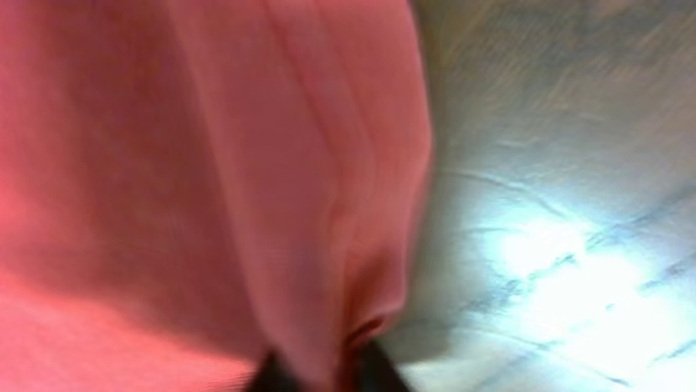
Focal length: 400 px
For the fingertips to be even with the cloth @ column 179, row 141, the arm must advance 0.6 cm.
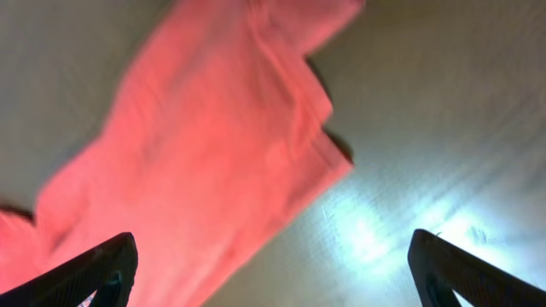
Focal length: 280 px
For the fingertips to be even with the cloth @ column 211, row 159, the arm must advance 15.1 cm.
